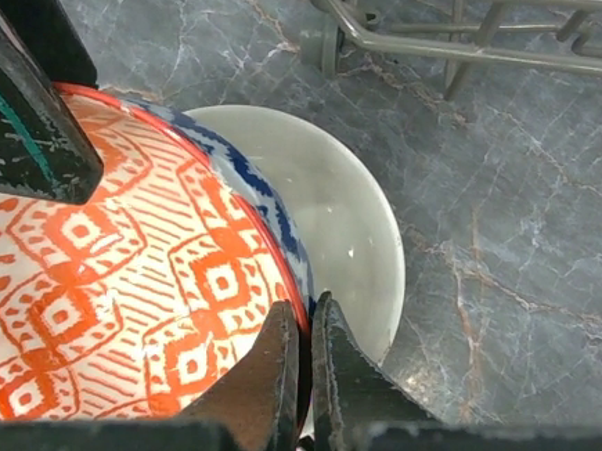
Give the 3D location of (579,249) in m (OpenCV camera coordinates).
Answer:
(0.119, 0.010, 0.251)

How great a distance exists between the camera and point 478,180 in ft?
0.848

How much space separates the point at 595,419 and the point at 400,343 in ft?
0.284

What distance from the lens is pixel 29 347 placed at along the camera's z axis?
0.560ft

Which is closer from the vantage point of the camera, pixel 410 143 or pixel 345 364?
pixel 345 364

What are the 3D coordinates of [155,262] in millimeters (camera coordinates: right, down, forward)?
(-40, 10, 167)

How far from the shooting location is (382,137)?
264 mm

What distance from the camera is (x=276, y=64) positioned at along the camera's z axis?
0.893 feet

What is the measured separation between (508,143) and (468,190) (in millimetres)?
27

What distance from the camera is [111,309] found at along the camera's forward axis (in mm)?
171

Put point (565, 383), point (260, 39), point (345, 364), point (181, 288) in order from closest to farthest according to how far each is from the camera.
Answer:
point (345, 364), point (181, 288), point (565, 383), point (260, 39)

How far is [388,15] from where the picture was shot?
27.0 cm

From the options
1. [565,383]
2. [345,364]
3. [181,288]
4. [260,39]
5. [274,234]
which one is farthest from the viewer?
[260,39]

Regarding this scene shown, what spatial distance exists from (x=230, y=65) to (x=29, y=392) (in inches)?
6.51

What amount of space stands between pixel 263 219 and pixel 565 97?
0.626 ft

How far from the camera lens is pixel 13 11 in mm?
146

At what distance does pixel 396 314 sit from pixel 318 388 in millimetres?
104

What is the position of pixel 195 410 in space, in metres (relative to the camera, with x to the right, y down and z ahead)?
(-0.015, 0.026, 0.083)

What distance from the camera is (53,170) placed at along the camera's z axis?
13.6 cm

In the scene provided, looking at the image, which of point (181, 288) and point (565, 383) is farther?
point (565, 383)

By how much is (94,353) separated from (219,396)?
97 mm

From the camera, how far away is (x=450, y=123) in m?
0.262

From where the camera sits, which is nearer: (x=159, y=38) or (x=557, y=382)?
(x=557, y=382)
